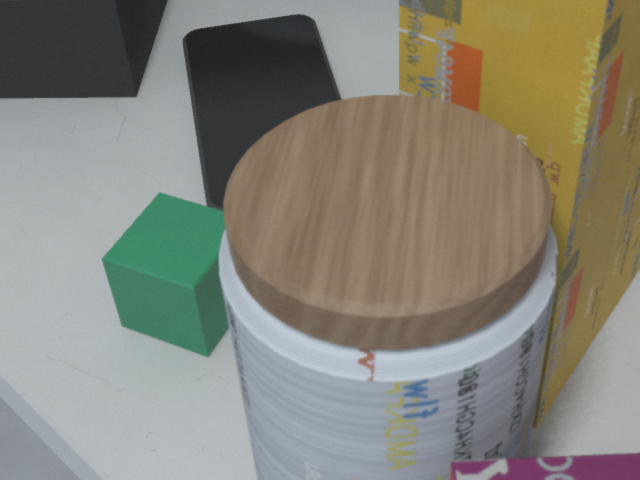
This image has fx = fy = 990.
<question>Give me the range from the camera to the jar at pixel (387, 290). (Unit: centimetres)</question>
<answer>21 cm</answer>
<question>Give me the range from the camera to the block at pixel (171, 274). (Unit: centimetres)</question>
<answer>35 cm</answer>
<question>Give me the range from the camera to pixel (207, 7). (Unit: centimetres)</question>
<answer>56 cm</answer>
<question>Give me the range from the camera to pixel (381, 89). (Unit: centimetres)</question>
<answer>49 cm</answer>
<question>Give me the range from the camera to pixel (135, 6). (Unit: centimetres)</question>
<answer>49 cm</answer>
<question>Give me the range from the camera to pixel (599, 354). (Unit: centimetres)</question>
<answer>37 cm</answer>
